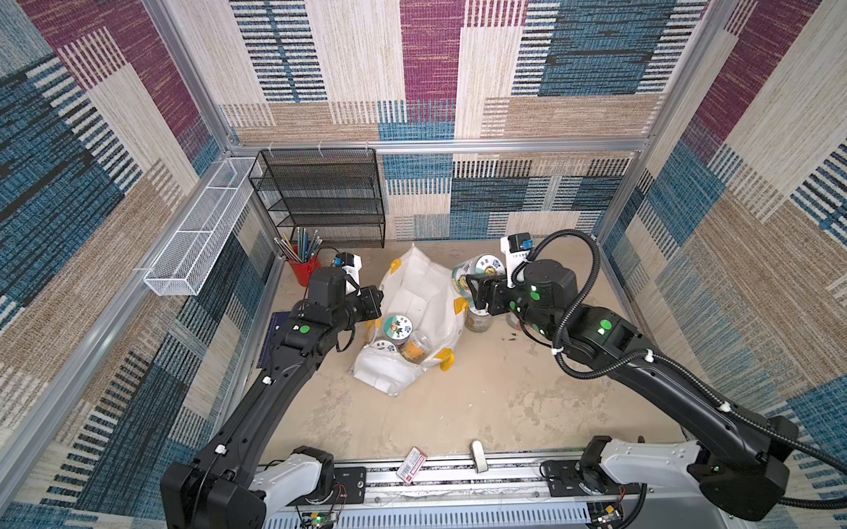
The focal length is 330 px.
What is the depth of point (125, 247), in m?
0.632
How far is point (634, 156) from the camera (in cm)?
101.2
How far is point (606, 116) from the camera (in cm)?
91.9
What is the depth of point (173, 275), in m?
0.699
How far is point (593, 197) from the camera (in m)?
1.135
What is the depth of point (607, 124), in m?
0.934
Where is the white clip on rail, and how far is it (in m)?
(479, 459), 0.760 m
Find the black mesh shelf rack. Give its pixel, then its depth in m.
(333, 197), 1.115 m
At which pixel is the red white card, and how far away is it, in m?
(411, 465), 0.769 m
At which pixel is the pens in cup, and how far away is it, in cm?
(301, 250), 106.4 cm
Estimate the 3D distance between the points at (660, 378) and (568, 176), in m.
0.798
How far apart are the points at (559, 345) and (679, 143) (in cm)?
75.3
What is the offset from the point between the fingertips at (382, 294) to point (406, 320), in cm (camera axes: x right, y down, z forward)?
4.8, 8.0, 14.2
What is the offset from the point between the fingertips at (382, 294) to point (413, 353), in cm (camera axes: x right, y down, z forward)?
7.0, 15.5, 7.9
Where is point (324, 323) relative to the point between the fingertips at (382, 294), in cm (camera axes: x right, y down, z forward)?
-7.3, 3.8, -20.3
